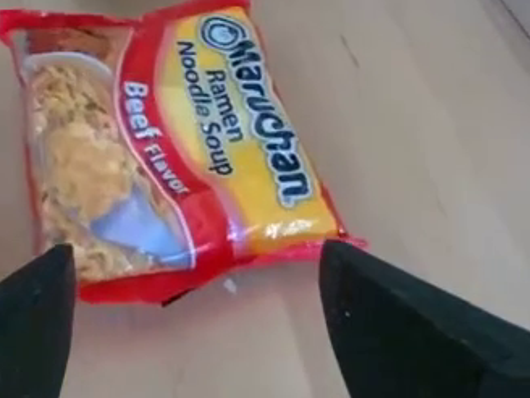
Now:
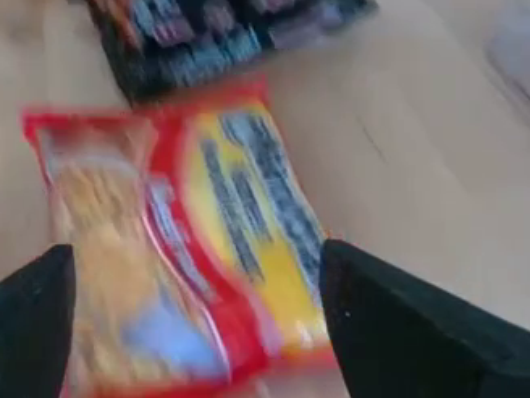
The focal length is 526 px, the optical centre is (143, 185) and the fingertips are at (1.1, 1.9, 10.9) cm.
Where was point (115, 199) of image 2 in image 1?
[88, 95]
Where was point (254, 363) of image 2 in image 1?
[221, 257]
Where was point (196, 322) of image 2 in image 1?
[166, 217]
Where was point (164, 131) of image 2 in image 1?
[140, 31]
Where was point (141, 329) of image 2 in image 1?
[112, 220]
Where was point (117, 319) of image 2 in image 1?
[88, 211]
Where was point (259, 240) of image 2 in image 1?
[231, 138]
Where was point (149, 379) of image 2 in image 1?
[119, 270]
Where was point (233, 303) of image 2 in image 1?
[203, 199]
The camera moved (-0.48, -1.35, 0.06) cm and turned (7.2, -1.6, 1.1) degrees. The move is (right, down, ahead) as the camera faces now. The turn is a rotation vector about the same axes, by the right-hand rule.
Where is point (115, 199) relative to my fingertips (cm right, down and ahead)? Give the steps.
In image 1: (88, 95)
Lens distortion: small
Without the rotation = (88, 95) rotated by (-7.2, 1.6, -1.1) degrees = (102, 163)
Disparity in y = 163 − 199 = -36 px
Pixels from centre = 163 − 185 = -22 px
Depth = (focal length × move down − pixels from centre × move ahead) / disparity = (526 × (-1.35) − (-22) × 0.06) / (-36) = (-710.1 − (-1.32)) / (-36) = -708.78 / (-36) = 19.7 cm
Right of the camera = (x − centre x) × depth / focal length = (115 − 143) × 19.7 / 526 = -1.0 cm
Down from the camera = (y − centre y) × depth / focal length = (199 − 185) × 19.7 / 526 = 0.5 cm
Offset = (right, down, depth) − fingertips = (-1.0, 0.5, 19.7) − (1.1, 1.9, 10.9) = (-2.1, -1.4, 8.8) cm
Between the fingers? no
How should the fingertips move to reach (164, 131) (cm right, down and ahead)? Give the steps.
In image 1: (140, 31)
Lens distortion: small
Without the rotation = (140, 31) rotated by (-7.2, 1.6, -1.1) degrees = (152, 100)
Disparity in y = 100 − 131 = -31 px
Pixels from centre = 100 − 185 = -85 px
Depth = (focal length × move down − pixels from centre × move ahead) / disparity = (526 × (-1.35) − (-85) × 0.06) / (-31) = (-710.1 − (-5.1)) / (-31) = -705 / (-31) = 22.7 cm
Right of the camera = (x − centre x) × depth / focal length = (164 − 143) × 22.7 / 526 = 0.9 cm
Down from the camera = (y − centre y) × depth / focal length = (131 − 185) × 22.7 / 526 = -2.3 cm
Offset = (right, down, depth) − fingertips = (0.9, -2.3, 22.7) − (1.1, 1.9, 10.9) = (-0.2, -4.2, 11.8) cm
Between the fingers? no
